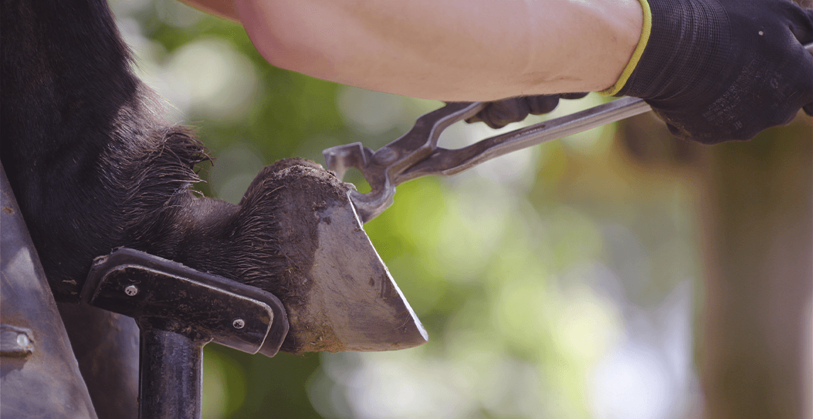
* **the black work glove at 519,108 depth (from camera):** 781 millimeters
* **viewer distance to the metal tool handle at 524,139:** 746 millimeters
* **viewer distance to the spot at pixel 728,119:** 720 millimeters
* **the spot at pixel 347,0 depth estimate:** 570 millimeters
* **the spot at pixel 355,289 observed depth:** 606 millimeters
